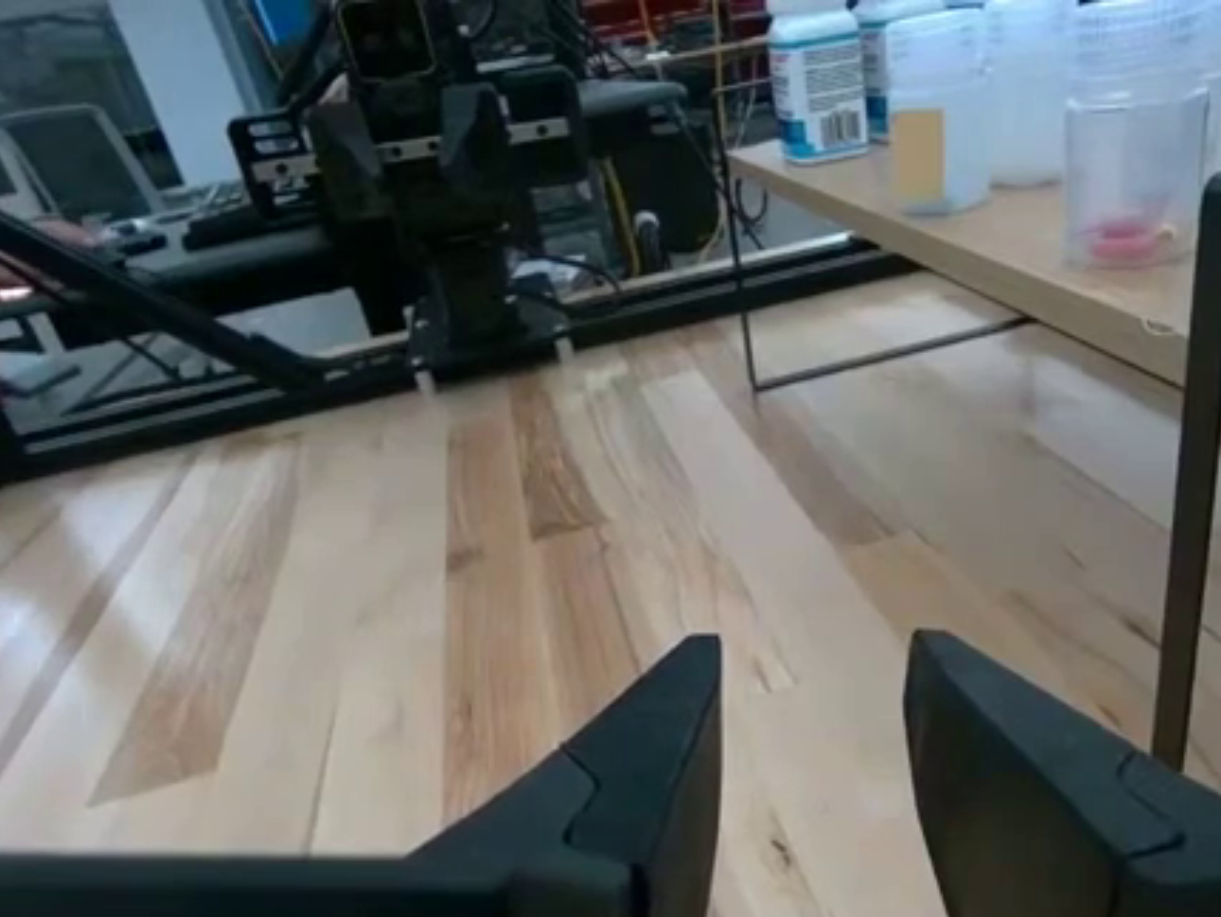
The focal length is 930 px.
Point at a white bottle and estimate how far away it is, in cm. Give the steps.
Pixel: (816, 52)
Endpoints: (772, 84), (862, 75)
Size in pixels = √((862 - 772)² + (84 - 75)²) = 90 px
Actual size ≈ 4.4 cm
Depth = focal length · actual size / size in pixels = 930 · 4.4 / 90 = 45.5 cm
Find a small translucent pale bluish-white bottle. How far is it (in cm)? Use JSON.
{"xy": [1043, 95], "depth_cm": 33.4}
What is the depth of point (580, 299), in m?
0.780
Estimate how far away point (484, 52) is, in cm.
55.8
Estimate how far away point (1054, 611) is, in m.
0.362
